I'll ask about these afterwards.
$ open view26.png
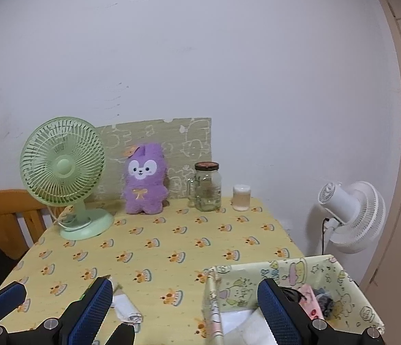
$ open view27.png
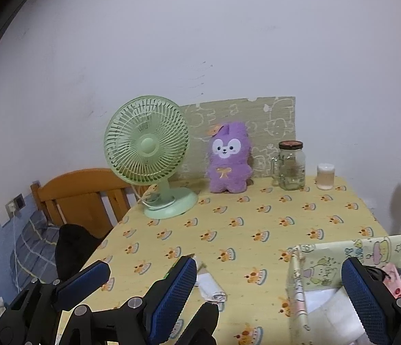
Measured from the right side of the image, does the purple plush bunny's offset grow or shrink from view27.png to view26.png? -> grow
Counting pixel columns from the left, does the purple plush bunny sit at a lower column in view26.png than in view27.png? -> yes
